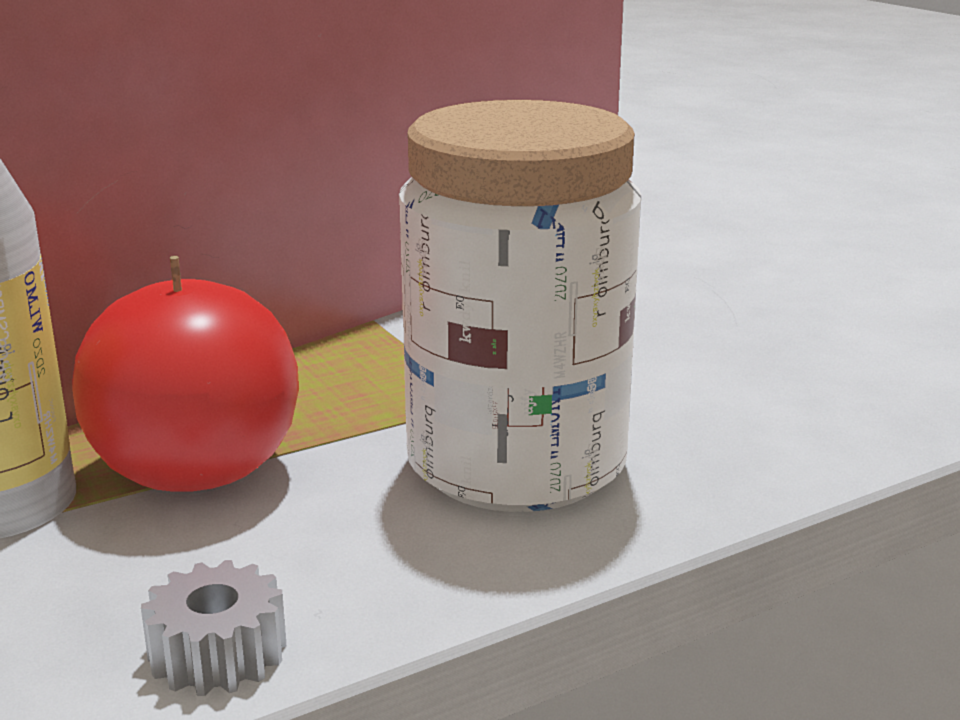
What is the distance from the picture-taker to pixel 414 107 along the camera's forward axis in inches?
19.18

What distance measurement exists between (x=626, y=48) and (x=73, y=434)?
749 millimetres

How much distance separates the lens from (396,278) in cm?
50.8

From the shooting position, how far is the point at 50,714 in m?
0.290

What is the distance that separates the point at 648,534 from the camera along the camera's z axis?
36.0 centimetres

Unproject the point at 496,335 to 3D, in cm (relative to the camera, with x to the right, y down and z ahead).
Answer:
(0.5, -0.7, 34.2)

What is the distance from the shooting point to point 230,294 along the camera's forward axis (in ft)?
1.212

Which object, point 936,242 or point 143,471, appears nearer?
point 143,471

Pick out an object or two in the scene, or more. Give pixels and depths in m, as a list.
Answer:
- gear [216,638]: 0.292 m

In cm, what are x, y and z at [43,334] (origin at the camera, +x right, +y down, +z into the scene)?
(-12.3, -0.7, 35.1)

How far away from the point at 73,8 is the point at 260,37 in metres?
0.069

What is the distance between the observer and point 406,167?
0.494m

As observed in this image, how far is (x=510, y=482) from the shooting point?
36.0 cm

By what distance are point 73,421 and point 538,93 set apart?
240mm

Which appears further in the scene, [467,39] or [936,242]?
[936,242]

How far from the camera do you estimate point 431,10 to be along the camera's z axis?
18.85 inches

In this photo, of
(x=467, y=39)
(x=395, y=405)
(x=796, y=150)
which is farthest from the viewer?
(x=796, y=150)

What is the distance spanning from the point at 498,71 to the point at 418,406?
0.649 ft
